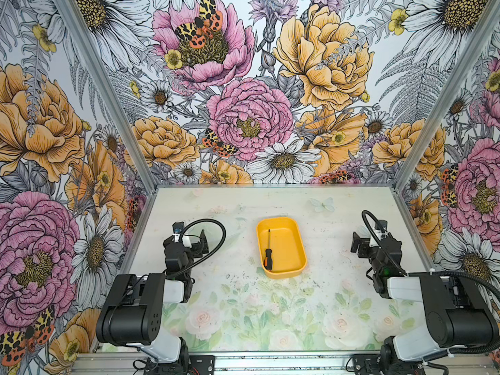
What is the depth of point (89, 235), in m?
0.84
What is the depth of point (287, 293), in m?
0.91
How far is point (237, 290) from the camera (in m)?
0.91
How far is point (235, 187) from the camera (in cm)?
126.1
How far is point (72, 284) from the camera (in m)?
0.76
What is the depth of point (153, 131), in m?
1.06
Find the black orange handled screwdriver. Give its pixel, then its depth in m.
(268, 264), 0.948 m
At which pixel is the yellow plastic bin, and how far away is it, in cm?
(283, 236), 105.6 cm
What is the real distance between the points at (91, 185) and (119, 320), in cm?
56.2
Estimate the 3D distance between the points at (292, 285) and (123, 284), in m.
0.58
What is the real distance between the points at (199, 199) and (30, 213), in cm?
61.9
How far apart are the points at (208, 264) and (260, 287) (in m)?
0.22
